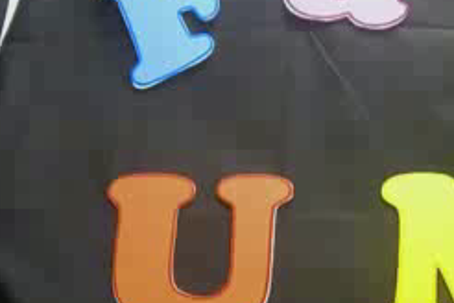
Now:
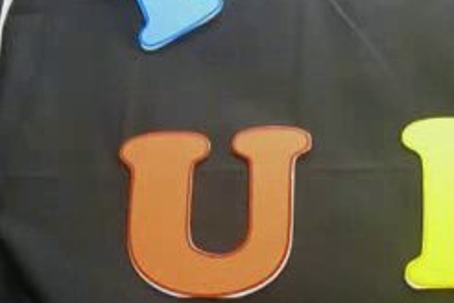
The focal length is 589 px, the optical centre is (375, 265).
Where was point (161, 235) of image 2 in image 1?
[145, 275]
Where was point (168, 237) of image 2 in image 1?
[152, 277]
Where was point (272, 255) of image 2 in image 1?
[250, 300]
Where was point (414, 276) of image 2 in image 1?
out of view
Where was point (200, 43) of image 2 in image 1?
[190, 85]
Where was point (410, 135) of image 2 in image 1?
[389, 189]
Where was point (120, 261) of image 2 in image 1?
[105, 298]
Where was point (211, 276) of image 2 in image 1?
out of view
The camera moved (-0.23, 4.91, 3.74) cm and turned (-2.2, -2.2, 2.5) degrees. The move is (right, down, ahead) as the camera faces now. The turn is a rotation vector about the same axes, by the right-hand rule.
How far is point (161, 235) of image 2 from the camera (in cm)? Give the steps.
Same point in image 1: (145, 275)
Lens distortion: too large to triangulate
Depth by eye: about 82.9 cm
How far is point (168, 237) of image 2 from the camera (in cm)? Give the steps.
Same point in image 1: (152, 277)
Lens distortion: too large to triangulate
Depth by eye: about 82.8 cm
